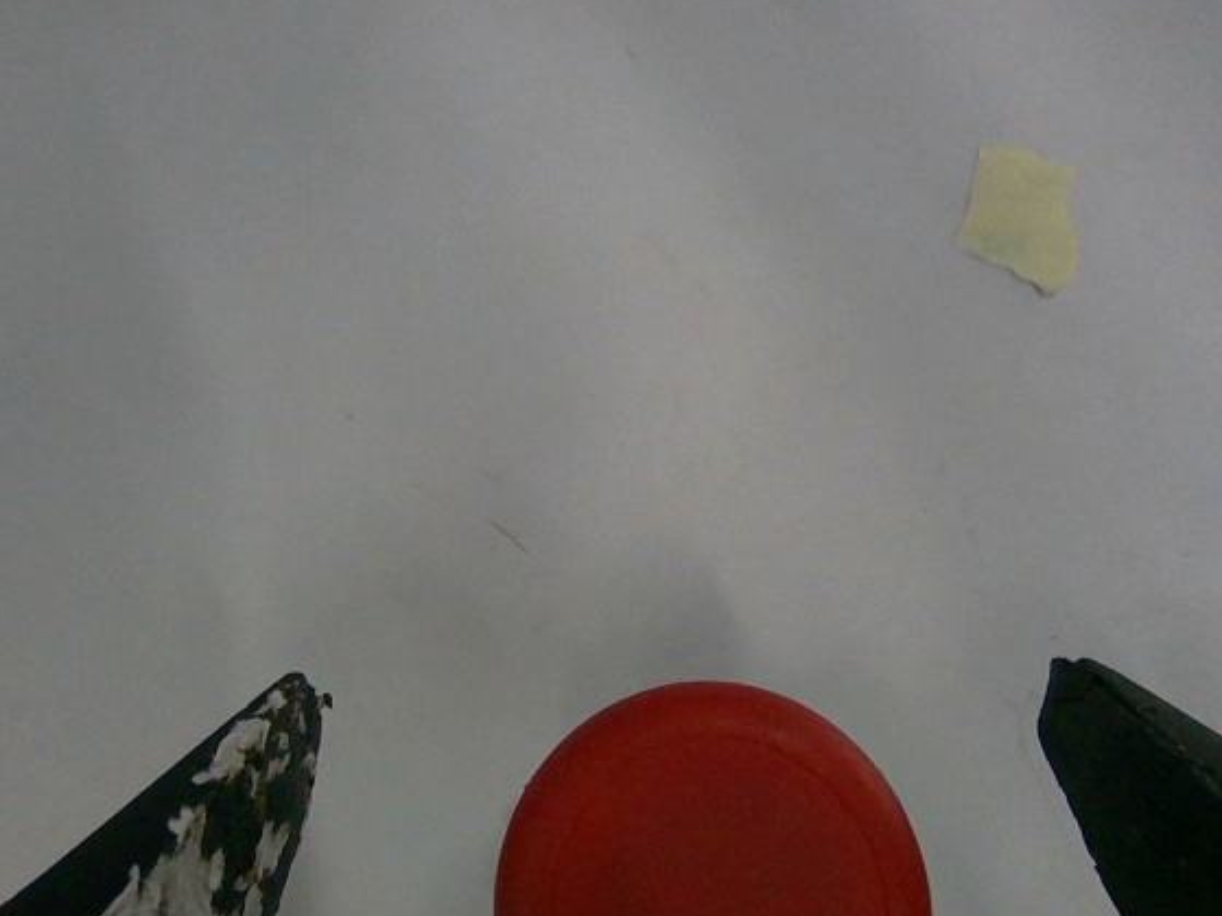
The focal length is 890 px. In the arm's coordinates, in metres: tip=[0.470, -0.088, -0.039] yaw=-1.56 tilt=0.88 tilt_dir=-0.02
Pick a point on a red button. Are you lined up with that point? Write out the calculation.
Red button: pixel (713, 853)
Going straight down, the gripper lands at: (693, 701)
Error right in the picture ≈ -0.001 m
Error up in the picture ≈ -0.016 m
Picture right, in the arm's axes = (cos(yaw), sin(yaw)) = (cos(-1.56), sin(-1.56)) = (0.011, -1.000)
Picture up, in the arm's axes = (-sin(yaw), cos(yaw)) = (1.000, 0.011)
Move = error right · picture right + error up · picture up = -0.001 · (0.011, -1.000) + (-0.016) · (1.000, 0.011) = (-0.016, 0.001) m
Target = tip + move = (0.470, -0.088) + (-0.016, 0.001) = (0.454, -0.087) m
Length of the move = √((-0.016)² + 0.001²) = 0.016 m
Lined up (within 0.02 m)? 0.016 < 0.02, so yes
